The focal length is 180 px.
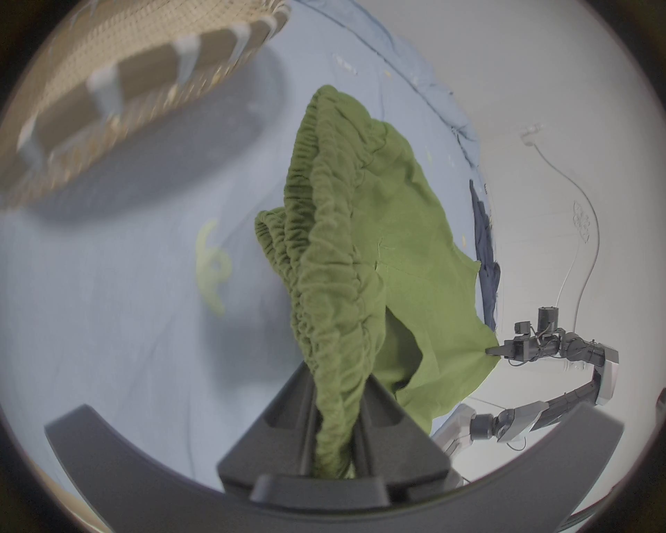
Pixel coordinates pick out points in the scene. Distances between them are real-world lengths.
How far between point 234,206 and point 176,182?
41 mm

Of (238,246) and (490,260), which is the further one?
(490,260)

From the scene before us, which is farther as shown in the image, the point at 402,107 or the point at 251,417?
the point at 402,107

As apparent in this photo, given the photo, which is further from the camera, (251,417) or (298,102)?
(298,102)

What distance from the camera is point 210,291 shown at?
0.090 metres

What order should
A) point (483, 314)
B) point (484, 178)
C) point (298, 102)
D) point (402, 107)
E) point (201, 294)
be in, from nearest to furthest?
point (201, 294) → point (298, 102) → point (402, 107) → point (483, 314) → point (484, 178)

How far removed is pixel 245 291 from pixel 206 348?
0.137 ft

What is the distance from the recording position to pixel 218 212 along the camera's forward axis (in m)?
0.095

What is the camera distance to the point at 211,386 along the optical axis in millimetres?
82

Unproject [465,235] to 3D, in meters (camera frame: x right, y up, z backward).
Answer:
(0.351, 0.081, -0.407)

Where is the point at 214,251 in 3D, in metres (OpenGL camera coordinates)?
(-0.070, 0.009, -0.093)

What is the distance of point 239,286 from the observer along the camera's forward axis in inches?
3.96

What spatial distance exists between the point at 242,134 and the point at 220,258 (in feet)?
0.304

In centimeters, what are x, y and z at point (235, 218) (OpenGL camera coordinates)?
(-6.1, 3.0, -10.1)

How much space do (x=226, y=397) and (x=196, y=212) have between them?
115mm

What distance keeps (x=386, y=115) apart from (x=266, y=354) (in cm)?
35.4

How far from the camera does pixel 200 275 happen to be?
0.087 meters

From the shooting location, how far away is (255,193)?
11.0 cm

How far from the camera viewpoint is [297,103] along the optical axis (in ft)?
0.438

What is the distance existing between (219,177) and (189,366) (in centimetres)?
11.7

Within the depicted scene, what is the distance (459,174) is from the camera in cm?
47.3

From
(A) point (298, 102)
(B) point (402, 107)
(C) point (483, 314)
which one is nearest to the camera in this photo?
(A) point (298, 102)

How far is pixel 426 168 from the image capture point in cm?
29.1
